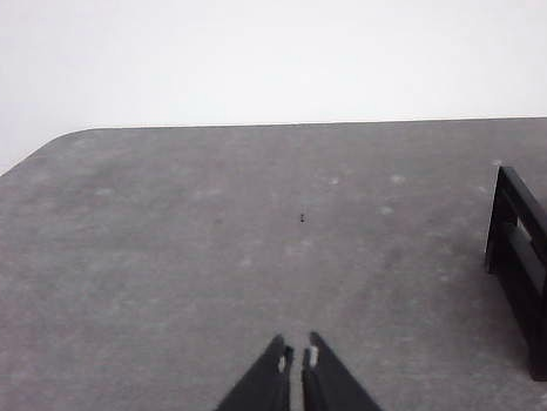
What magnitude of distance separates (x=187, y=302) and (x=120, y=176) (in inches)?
10.75

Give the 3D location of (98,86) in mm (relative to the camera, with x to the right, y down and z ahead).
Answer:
(-240, -163, 752)

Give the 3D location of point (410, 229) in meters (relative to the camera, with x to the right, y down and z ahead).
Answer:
(0.117, 0.021, 0.450)

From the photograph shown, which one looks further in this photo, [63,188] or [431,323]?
[63,188]

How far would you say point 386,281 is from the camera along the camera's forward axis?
1.257 ft

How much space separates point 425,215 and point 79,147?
46.3 centimetres

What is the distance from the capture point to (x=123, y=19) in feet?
2.339

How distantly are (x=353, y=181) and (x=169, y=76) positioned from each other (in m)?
0.328

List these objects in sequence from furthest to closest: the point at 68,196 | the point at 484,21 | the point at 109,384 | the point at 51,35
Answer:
the point at 51,35 → the point at 484,21 → the point at 68,196 → the point at 109,384

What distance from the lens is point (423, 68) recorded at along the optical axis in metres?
0.696

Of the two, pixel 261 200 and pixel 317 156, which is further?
pixel 317 156

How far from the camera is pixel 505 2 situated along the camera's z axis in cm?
65.2

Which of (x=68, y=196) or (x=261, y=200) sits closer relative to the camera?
(x=261, y=200)

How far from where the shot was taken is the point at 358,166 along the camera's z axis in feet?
1.928

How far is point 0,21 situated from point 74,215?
0.365m

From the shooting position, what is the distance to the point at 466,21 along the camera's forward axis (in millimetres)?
666

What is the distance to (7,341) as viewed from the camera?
35.2 centimetres

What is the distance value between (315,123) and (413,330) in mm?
449

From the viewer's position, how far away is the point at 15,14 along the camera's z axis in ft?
2.366

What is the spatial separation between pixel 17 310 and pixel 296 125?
45.1 centimetres

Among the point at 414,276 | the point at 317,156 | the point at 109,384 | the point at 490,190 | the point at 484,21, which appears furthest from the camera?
the point at 484,21

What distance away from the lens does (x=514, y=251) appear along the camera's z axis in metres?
0.336

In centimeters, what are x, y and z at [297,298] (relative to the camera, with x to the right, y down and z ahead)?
(1.7, 6.6, 37.1)
